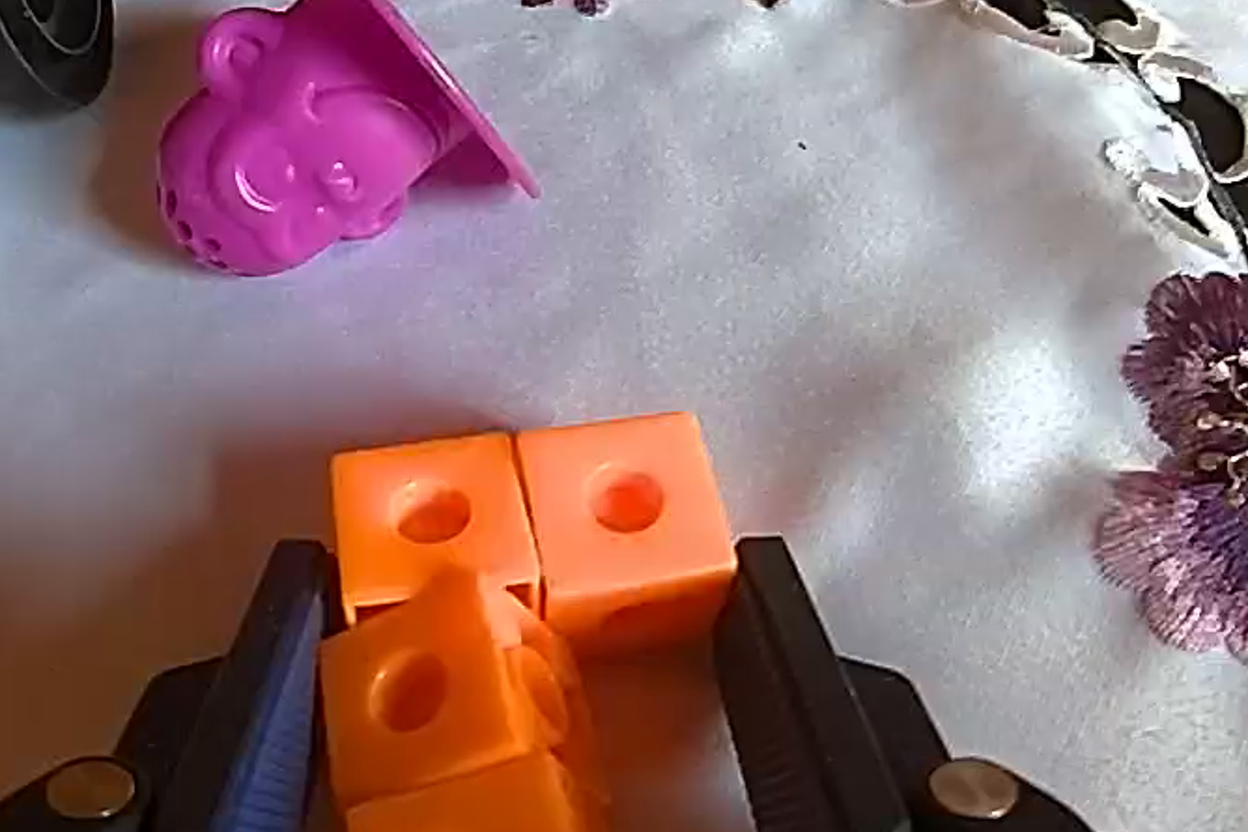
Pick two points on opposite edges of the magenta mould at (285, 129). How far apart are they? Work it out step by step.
Real size ≈ 4.3 cm
Edge pixels: (167, 225), (410, 30)
Apparent size = √((410 - 167)² + (225 - 30)²) = 312 px
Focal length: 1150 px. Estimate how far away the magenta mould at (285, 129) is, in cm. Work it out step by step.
Depth = focal length × real size / apparent size = 1150 × 4.3 / 312 = 15.8 cm
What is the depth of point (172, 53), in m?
0.21
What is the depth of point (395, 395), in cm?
14.9
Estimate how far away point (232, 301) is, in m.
0.16
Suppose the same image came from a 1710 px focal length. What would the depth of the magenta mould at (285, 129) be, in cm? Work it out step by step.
Depth = focal length × real size / apparent size = 1710 × 4.3 / 312 = 23.6 cm
